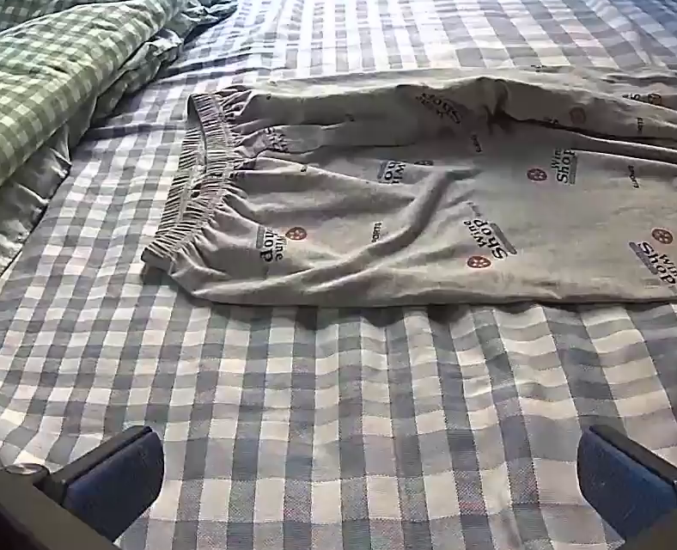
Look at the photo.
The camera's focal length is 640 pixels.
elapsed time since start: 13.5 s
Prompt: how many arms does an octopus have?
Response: an octopus has eight arms.

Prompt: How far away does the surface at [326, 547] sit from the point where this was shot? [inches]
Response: 11.9

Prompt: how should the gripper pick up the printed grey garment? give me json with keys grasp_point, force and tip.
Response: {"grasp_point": "the gathered elastic waistband", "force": "gentle but firm", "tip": "pinch only the garment so the checked cloth underneath doesn't come along"}

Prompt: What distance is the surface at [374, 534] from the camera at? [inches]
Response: 12.0

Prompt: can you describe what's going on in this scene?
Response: a pair of light grey pants or shorts with an elastic waistband is laid out on a blue-grey and white checked cloth. a green and white checked fabric is bunched up in the top left corner. two dark blue gripper fingers poke in at the bottom corners.

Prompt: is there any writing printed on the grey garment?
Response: yes, it has words like "wine shop" printed on it.

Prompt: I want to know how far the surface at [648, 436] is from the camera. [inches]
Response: 12.8

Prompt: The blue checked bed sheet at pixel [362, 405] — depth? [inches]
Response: 14.5

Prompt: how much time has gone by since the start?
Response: 13.5 seconds

